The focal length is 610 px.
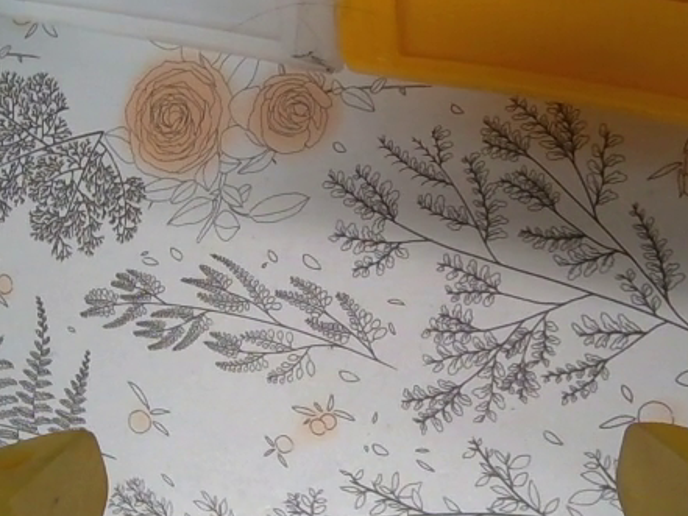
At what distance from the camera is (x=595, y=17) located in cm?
12.7

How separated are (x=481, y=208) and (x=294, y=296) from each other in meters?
0.064

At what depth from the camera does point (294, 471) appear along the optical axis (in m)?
0.194

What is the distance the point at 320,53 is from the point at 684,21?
8.3 cm

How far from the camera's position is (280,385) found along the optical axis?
195 millimetres

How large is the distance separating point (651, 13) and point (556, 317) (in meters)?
0.084

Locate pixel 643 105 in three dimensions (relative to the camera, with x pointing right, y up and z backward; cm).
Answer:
(6.9, 3.5, -13.6)

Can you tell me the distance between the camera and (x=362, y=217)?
188mm

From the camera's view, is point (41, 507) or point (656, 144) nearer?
point (41, 507)

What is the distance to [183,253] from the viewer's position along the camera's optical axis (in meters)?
0.205

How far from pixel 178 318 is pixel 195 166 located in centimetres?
5.1

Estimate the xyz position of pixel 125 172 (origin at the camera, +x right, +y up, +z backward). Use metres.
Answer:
(-0.076, 0.030, -0.211)

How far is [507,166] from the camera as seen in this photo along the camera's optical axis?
176 mm

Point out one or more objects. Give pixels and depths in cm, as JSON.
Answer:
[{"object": "orange-yellow container", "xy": [568, 45], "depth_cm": 13.3}]

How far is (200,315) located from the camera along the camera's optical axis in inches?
7.99

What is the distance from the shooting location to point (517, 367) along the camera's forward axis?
0.576 ft

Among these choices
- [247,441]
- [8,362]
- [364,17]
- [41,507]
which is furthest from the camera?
[8,362]

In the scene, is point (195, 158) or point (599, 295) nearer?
point (599, 295)
